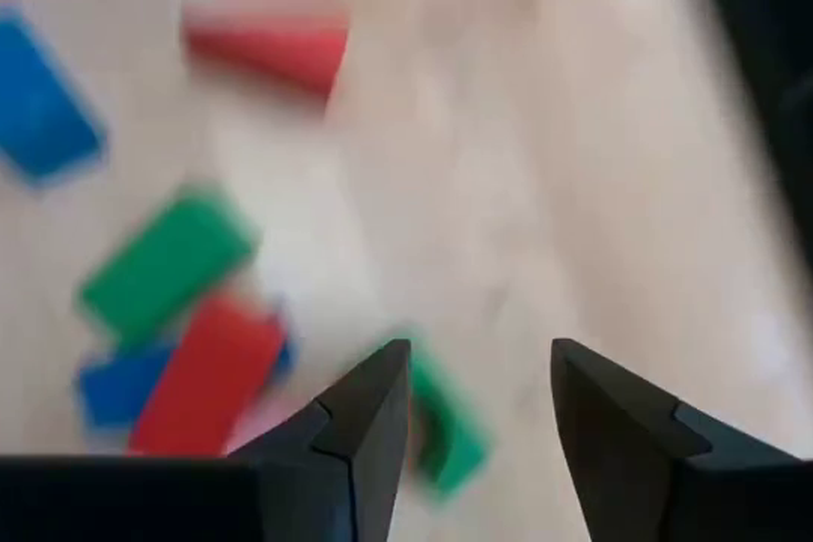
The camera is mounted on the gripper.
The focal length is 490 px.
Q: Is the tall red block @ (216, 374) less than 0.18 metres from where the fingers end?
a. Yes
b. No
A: a
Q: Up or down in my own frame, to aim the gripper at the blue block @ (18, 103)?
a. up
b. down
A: a
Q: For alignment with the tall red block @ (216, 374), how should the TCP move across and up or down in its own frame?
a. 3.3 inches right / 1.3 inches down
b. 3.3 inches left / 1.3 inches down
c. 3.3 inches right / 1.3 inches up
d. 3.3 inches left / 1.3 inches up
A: b
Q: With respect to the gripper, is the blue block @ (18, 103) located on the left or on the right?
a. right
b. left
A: b
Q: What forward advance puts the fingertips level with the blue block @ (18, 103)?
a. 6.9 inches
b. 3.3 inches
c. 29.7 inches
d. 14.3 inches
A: b
